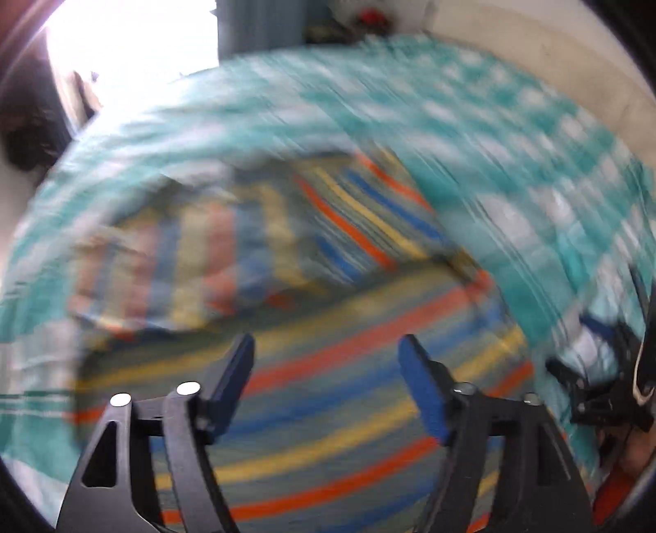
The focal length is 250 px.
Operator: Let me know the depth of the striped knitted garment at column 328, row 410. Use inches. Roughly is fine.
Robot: 5 in.
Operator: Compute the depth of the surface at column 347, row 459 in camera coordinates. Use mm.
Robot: 117 mm.
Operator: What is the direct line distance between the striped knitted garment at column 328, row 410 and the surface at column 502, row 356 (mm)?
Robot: 133 mm.
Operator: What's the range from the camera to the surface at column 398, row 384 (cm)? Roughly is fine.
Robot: 15 cm.
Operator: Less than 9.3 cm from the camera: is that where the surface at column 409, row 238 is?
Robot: No.
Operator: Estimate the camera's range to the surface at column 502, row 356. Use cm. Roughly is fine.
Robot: 15 cm.
